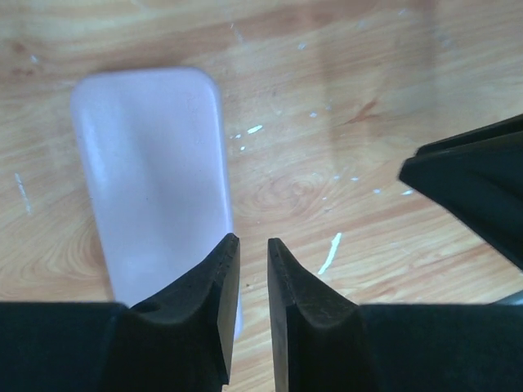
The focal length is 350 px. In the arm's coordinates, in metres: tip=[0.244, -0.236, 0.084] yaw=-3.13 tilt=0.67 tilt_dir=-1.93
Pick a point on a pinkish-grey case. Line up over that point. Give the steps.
Pinkish-grey case: at (146, 118)
Going straight down, the gripper lands at: (229, 214)
Gap right in the picture ≈ -0.040 m
Gap up in the picture ≈ 0.050 m
Picture right, in the arm's axes = (cos(yaw), sin(yaw)) = (cos(-3.13), sin(-3.13)) = (-1.000, -0.012)
Picture up, in the arm's axes = (-sin(yaw), cos(yaw)) = (0.012, -1.000)
Move = gap right × picture right + gap up × picture up = -0.040 × (-1.000, -0.012) + 0.050 × (0.012, -1.000) = (0.041, -0.050) m
New position = tip + move = (0.244, -0.236) + (0.041, -0.050) = (0.285, -0.286) m
Distance to move = √(0.041² + (-0.050)²) = 0.065 m
Lined up before the move (within 0.02 m)? 0.065 ≥ 0.02, so no
